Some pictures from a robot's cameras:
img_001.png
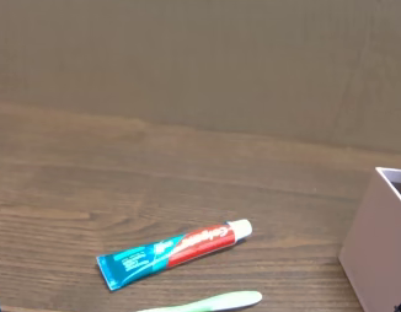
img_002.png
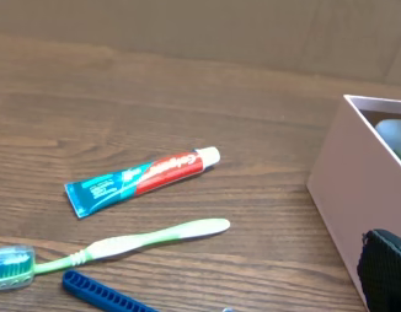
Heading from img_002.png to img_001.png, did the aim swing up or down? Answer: up
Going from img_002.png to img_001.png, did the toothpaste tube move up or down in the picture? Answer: down
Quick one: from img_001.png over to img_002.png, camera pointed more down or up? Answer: down
